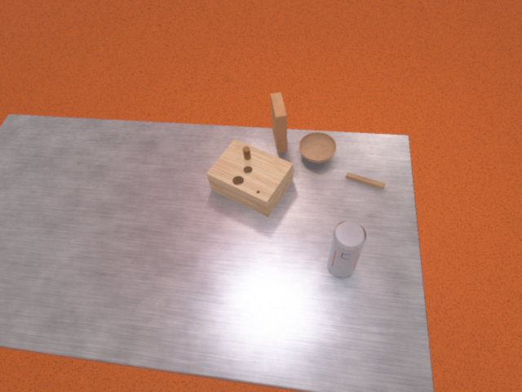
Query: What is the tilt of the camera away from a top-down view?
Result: 33 degrees.
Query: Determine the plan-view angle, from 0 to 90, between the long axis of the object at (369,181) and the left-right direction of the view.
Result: 24 degrees.
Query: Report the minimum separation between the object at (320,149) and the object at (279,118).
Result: 0.027 m.
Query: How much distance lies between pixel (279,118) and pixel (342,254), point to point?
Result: 0.323 m.
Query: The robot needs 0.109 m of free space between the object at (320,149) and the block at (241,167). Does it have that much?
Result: No.
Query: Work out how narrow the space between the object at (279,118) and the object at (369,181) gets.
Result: 0.147 m.
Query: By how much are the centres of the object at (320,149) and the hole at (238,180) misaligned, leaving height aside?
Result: 0.205 m.
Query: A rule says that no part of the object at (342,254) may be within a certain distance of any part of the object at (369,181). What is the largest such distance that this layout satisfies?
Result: 0.175 m.
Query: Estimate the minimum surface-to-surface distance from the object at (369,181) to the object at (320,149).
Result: 0.047 m.
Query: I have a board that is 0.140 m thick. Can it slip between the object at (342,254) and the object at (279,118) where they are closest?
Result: Yes.
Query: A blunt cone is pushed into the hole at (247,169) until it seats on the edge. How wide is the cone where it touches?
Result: 0.019 m.
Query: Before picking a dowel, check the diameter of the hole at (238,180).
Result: 0.024 m.
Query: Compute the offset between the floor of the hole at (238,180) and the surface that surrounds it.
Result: 0.027 m.
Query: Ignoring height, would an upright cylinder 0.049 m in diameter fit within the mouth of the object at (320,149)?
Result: Yes.
